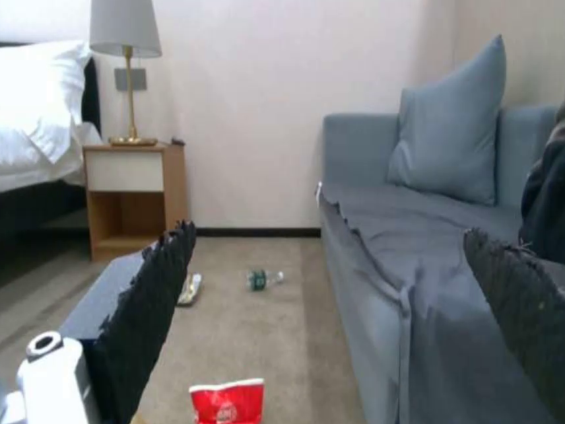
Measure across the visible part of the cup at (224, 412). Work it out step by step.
Actual size ≈ 15.3 cm
Edges: (194, 416), (263, 408)
Apparent size = √((263 - 194)² + (416 - 408)²) = 69 px
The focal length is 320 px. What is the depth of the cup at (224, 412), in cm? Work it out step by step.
Distance = focal length × actual size / apparent size = 320 × 15.3 / 69 = 71.0 cm
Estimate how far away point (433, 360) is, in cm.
51.1
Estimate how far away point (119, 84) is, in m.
1.874
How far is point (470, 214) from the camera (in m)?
1.094
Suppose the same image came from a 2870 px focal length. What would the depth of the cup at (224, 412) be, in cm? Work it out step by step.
Distance = focal length × actual size / apparent size = 2870 × 15.3 / 69 = 636.4 cm
